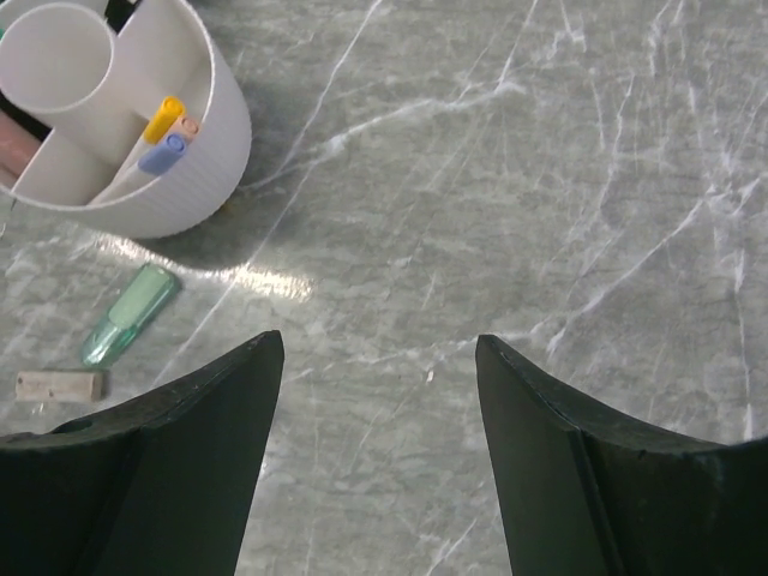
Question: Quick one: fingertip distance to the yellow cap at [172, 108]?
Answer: 185 mm.

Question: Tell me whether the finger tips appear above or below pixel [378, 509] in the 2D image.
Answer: Above.

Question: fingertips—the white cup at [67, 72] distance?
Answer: 256 mm.

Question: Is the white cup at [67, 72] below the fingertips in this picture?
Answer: No.

